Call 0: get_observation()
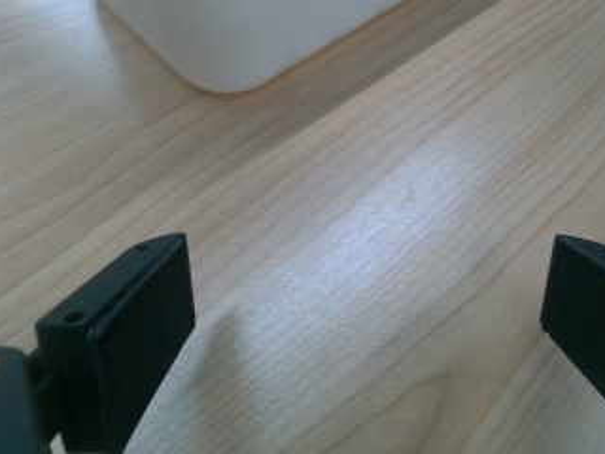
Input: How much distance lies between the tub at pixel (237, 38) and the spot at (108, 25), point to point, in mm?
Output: ~94 millimetres
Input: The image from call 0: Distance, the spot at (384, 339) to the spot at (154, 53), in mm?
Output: ~150 millimetres
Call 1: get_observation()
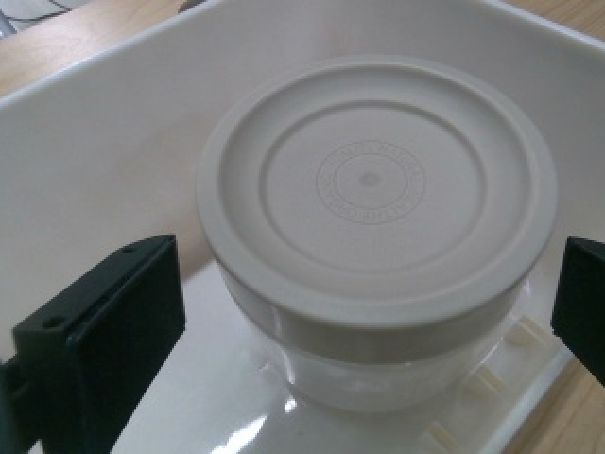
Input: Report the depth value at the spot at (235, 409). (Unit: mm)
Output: ~151 millimetres
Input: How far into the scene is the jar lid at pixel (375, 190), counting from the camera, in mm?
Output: ~93 millimetres
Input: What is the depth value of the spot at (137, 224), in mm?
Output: ~163 millimetres
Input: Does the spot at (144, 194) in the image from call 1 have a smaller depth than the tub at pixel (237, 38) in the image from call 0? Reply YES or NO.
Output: NO
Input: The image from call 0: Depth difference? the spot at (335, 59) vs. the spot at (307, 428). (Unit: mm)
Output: ~66 millimetres
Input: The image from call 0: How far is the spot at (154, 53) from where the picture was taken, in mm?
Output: ~179 millimetres
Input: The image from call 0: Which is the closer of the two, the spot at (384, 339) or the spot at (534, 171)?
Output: the spot at (384, 339)
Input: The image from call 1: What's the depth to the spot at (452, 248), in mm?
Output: ~81 millimetres
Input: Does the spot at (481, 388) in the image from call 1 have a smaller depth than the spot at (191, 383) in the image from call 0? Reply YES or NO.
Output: NO
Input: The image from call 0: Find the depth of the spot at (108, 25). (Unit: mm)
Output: ~190 millimetres
